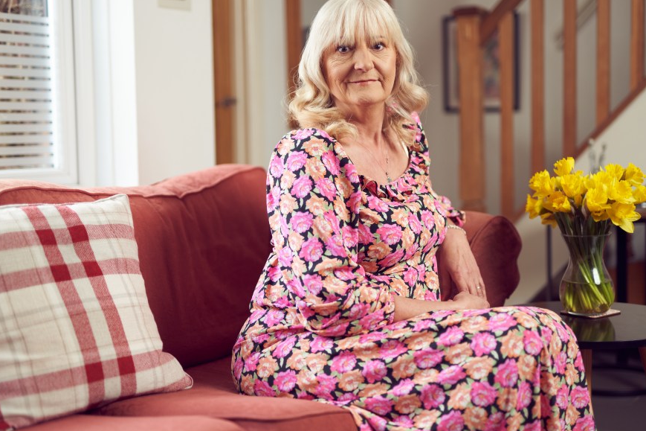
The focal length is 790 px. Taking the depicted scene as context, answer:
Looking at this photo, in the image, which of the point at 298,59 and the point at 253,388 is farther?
the point at 298,59

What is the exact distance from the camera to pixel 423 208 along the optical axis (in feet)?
6.60

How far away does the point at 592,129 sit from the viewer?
453 centimetres

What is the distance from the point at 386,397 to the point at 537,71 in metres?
2.42

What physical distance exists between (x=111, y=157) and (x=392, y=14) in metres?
1.18

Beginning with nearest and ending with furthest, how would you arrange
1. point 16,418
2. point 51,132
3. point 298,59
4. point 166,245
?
1. point 16,418
2. point 166,245
3. point 51,132
4. point 298,59

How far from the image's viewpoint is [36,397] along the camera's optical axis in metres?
1.52

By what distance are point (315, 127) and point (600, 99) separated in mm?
2052

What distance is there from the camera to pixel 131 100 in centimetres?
264

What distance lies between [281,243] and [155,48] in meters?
1.19

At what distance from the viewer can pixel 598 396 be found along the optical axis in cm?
295

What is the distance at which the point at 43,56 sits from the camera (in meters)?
2.61

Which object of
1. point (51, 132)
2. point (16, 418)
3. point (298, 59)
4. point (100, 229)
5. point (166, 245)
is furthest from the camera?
point (298, 59)

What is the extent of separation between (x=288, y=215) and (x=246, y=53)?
7.82ft

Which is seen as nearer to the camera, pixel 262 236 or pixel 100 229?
pixel 100 229

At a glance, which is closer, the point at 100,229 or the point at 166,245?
the point at 100,229

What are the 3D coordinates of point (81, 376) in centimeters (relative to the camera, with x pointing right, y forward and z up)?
(-48, 158, -32)

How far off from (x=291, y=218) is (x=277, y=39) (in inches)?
105

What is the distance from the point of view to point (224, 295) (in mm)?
2167

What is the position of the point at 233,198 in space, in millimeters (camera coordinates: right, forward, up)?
(-258, 2299, 49)

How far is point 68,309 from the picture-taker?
1615 millimetres

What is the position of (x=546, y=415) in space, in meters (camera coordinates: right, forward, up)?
(0.45, 1.59, -0.40)

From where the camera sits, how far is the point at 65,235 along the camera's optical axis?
1684 mm
